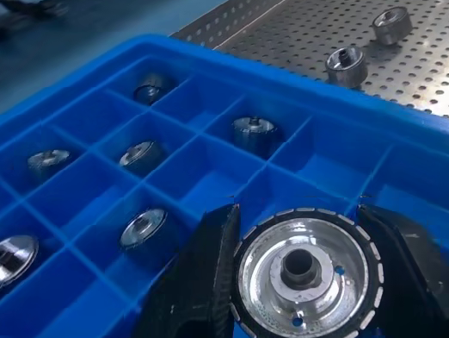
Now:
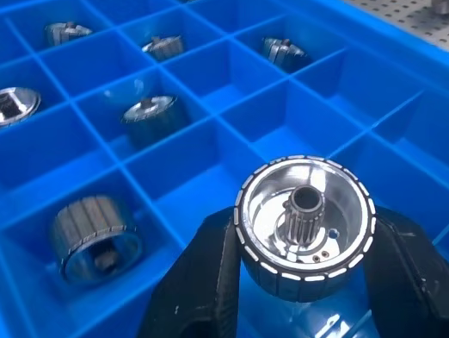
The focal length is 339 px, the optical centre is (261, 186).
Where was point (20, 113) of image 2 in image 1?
[22, 264]
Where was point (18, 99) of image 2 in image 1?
[16, 250]
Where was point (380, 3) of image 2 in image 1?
[329, 46]
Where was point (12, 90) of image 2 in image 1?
[8, 241]
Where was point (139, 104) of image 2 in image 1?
[133, 224]
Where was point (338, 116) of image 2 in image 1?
[322, 193]
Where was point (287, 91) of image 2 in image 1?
[269, 176]
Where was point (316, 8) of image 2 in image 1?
[274, 86]
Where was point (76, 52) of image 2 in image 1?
[60, 185]
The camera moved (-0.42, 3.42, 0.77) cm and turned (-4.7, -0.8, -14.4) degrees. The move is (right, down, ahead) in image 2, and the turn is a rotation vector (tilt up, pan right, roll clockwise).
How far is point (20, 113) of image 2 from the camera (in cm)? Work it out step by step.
In image 1: (22, 264)
Lens distortion: too large to triangulate
Estimated depth ≈ 18.3 cm
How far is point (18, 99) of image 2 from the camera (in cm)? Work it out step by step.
In image 1: (16, 250)
Lens distortion: too large to triangulate
Estimated depth ≈ 18.7 cm
